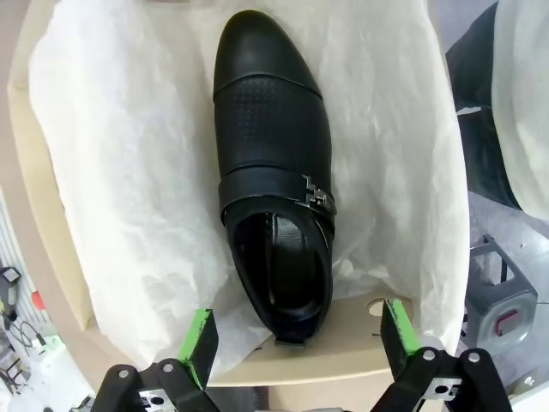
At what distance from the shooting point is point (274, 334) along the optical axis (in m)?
0.245

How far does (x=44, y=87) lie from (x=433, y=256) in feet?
1.202

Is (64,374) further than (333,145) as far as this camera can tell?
Yes

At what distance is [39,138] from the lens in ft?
0.980

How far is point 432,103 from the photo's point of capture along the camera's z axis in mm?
143

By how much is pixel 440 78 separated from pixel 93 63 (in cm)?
20.7

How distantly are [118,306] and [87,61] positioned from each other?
0.198 metres

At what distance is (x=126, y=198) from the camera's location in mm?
183

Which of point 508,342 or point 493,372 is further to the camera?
point 508,342

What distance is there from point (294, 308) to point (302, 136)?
0.133 m

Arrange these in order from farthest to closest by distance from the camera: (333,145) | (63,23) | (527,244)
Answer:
(527,244) → (333,145) → (63,23)

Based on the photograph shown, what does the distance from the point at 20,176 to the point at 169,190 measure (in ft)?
1.044

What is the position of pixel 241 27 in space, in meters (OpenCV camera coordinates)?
(-0.026, -0.152, 0.221)

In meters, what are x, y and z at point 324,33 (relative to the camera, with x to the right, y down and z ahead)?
(0.046, -0.161, 0.242)

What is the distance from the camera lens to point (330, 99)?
0.848 feet

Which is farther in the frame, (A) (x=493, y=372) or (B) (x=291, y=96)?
(B) (x=291, y=96)

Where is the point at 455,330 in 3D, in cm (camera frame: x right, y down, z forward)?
(12.7, 8.1, 18.0)

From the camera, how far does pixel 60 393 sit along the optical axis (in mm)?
467

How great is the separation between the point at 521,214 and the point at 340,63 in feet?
4.357

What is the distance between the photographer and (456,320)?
0.580 ft

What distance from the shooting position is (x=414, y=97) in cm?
16.2

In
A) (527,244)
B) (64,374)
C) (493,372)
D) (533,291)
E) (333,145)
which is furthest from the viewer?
(527,244)

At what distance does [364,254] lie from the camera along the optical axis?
0.973ft
